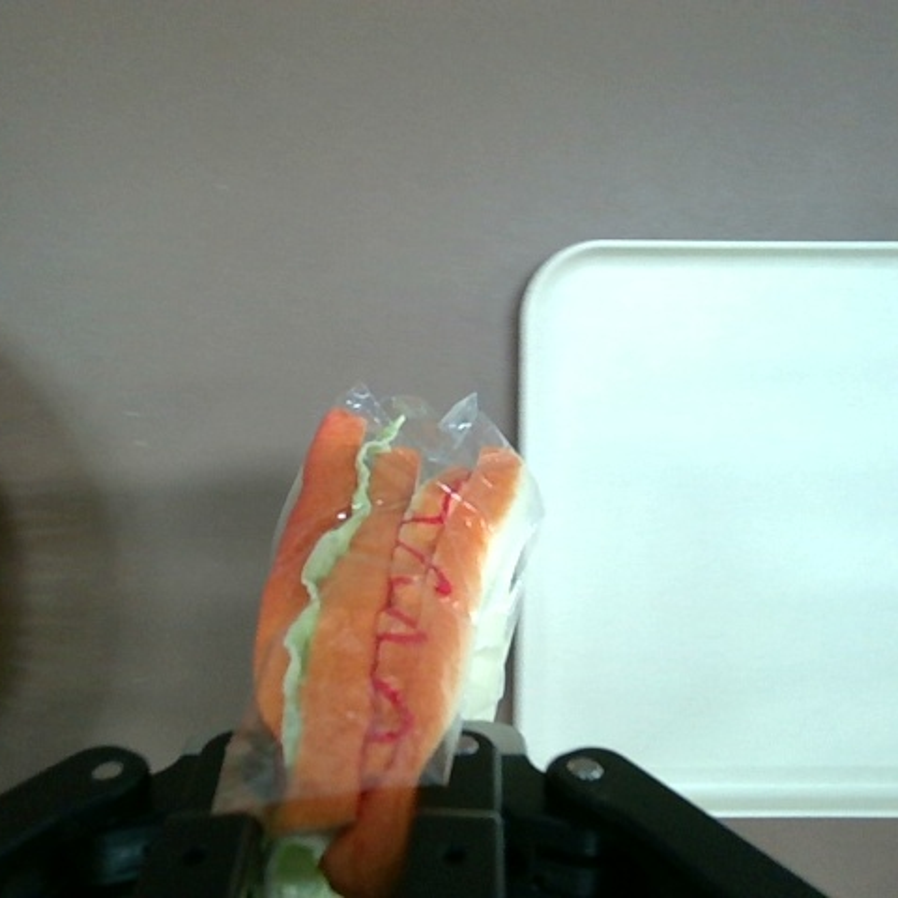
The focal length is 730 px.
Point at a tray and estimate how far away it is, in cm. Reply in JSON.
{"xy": [771, 429], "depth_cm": 33.0}
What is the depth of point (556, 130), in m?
0.320
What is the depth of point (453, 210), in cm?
32.4
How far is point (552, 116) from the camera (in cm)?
32.0
